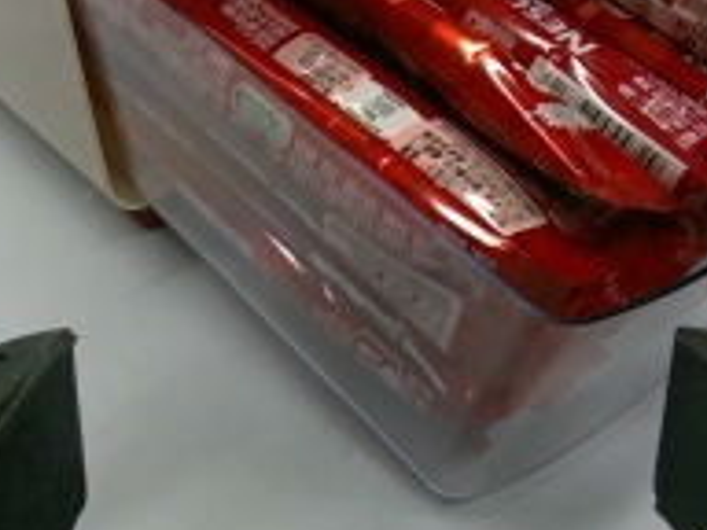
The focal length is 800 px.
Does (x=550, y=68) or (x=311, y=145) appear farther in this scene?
(x=550, y=68)

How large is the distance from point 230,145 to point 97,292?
7.0 centimetres

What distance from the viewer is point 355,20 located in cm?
14.2

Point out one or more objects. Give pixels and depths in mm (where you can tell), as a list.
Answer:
- see-through drawer (557, 373)
- snack sticks (451, 79): 131 mm

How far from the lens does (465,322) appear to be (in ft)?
0.369

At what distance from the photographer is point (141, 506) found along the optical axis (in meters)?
0.143

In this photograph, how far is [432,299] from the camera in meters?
0.115

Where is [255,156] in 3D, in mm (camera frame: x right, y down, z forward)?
(-16, -17, 129)

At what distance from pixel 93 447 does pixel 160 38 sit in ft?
0.257

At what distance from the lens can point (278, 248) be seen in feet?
0.458

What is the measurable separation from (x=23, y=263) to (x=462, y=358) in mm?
124

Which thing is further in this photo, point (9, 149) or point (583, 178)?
point (9, 149)

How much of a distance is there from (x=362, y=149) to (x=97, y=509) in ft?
0.275

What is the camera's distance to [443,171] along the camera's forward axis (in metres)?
0.121

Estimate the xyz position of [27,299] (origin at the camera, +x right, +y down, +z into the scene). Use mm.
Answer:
(-77, 8, 184)

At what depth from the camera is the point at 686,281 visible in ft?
0.360

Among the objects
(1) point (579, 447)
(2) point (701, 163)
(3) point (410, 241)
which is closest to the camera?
(3) point (410, 241)

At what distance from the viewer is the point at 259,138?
125 mm
